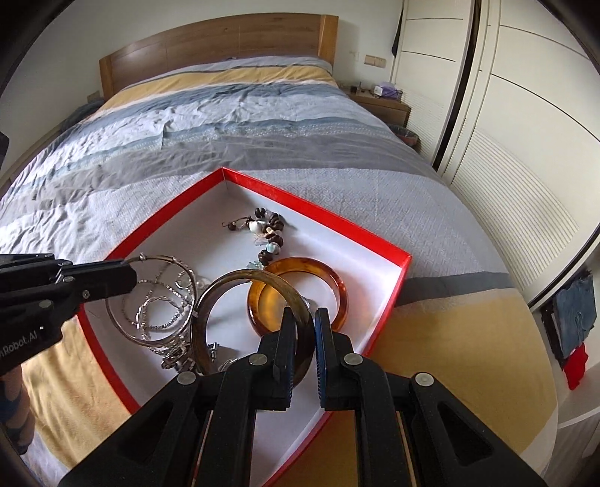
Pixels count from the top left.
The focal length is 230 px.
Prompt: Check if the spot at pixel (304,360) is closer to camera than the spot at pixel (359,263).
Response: yes

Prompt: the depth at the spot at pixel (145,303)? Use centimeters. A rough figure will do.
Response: 16 cm

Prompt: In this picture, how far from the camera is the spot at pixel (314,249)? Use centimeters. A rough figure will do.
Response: 21 cm

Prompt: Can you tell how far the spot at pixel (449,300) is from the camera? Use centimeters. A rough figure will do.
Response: 18 cm

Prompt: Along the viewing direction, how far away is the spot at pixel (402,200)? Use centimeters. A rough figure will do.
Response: 26 cm

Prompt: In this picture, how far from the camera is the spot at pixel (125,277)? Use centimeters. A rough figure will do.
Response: 11 cm

